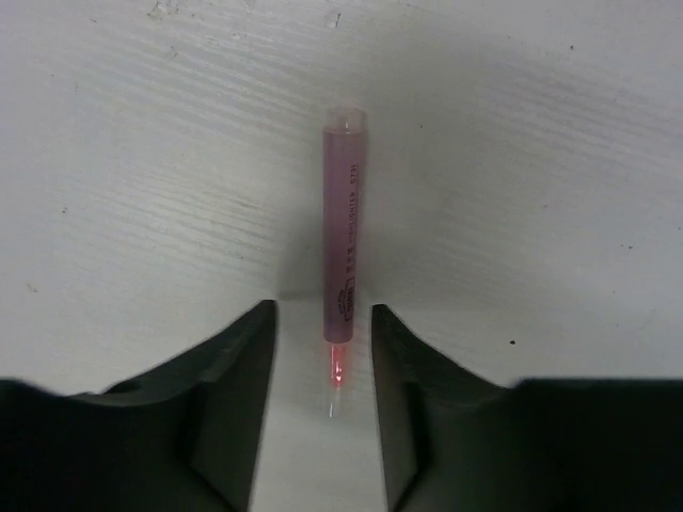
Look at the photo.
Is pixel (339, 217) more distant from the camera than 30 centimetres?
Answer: no
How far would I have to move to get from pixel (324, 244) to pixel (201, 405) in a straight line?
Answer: 8.0 centimetres
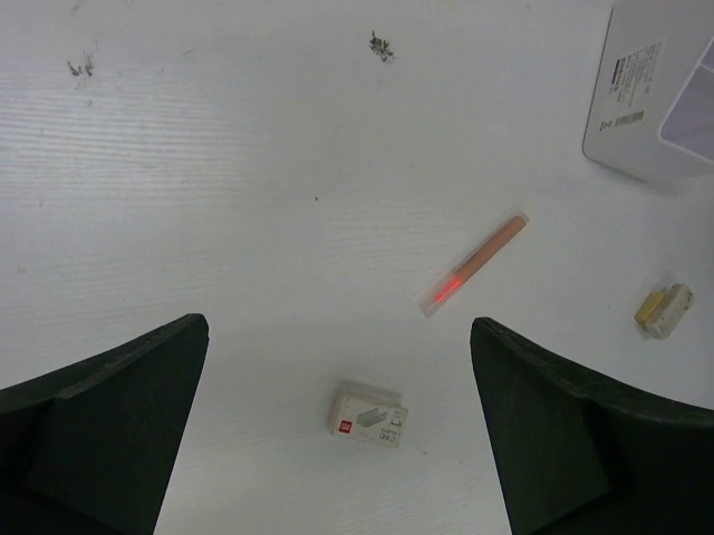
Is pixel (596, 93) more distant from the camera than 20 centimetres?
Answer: yes
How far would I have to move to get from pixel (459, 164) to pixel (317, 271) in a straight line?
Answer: 14.2 centimetres
